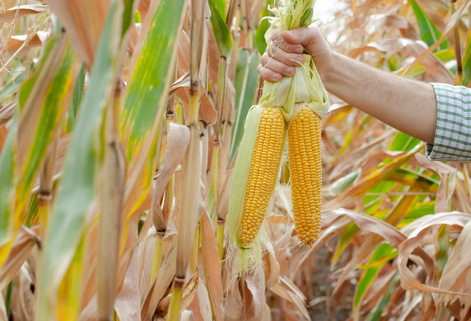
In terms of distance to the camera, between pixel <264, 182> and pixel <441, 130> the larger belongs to pixel <441, 130>.
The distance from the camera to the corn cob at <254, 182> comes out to 86.1 cm.
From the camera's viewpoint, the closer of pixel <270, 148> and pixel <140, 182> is pixel <140, 182>.
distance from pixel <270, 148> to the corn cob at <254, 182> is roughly 5.0 cm
